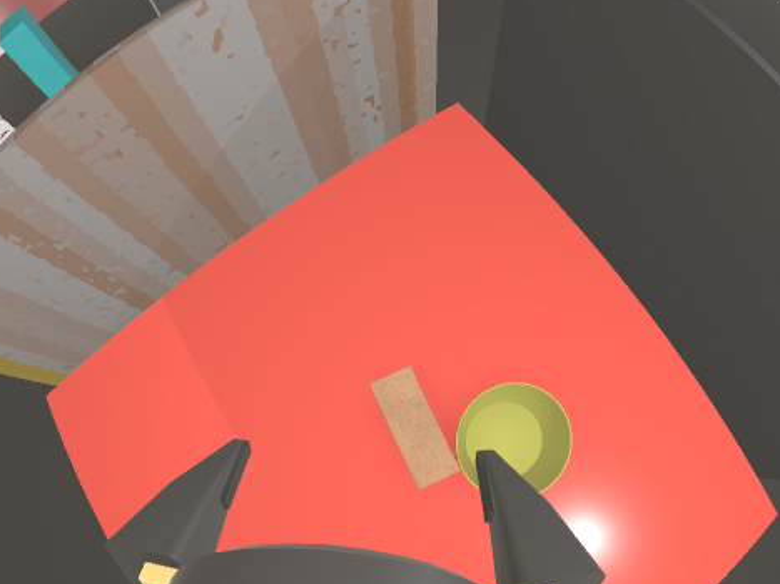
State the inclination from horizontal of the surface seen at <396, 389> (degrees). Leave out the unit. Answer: 0
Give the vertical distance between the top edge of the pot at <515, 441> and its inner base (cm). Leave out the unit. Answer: 8.0
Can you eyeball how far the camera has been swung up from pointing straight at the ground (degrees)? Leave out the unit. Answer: 18
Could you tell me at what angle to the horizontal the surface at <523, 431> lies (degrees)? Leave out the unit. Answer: 0
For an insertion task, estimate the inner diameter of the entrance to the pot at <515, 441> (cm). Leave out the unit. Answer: 15.1
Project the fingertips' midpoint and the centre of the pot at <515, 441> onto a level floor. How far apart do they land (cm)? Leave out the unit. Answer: 13.9
